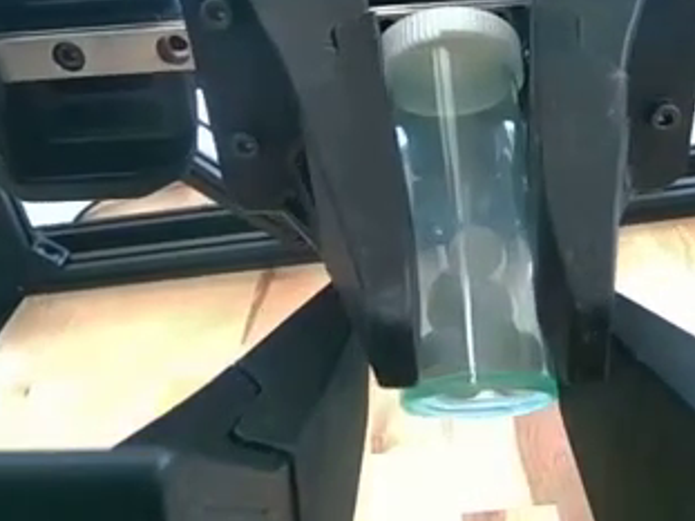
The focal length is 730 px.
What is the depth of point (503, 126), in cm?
10.4
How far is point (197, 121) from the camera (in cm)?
14.4
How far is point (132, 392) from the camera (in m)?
0.438
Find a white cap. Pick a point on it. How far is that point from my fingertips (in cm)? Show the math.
Where the fingertips would meet: at (470, 299), depth ≈ 10.9 cm
White cap: at (459, 30), depth ≈ 10.6 cm
Ahead = object depth - fingertip depth = 10.6 - 10.9 = -0.3 cm
Right of the fingertips ≈ -0.2 cm
Down from the fingertips ≈ -4.0 cm
Distance = sqrt(ahead^2 + right^2 + down^2) = sqrt((-0.3)^2 + (-0.2)^2 + (-4.0)^2) = 4.0 cm
